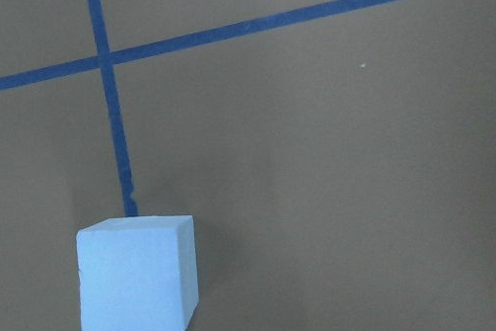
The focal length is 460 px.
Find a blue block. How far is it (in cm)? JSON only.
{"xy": [137, 260], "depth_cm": 26.4}
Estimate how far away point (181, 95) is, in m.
0.331
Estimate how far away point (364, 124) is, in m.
0.309
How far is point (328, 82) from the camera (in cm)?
31.5
